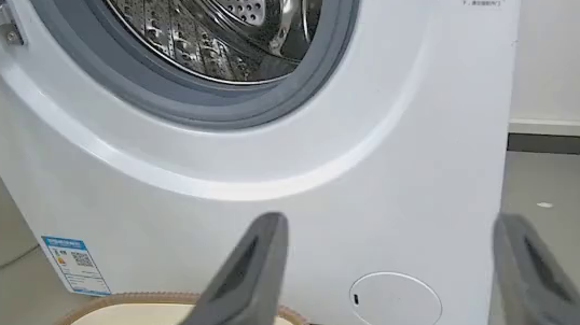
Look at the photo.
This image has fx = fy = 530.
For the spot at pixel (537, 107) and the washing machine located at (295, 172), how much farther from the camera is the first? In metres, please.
0.360
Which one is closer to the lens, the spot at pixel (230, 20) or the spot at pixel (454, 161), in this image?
spot at pixel (454, 161)
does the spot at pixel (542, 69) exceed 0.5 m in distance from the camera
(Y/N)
Y
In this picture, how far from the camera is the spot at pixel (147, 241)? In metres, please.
0.696
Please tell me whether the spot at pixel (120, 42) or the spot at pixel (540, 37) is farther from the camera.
spot at pixel (540, 37)
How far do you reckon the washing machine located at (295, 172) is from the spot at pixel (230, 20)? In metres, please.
0.421
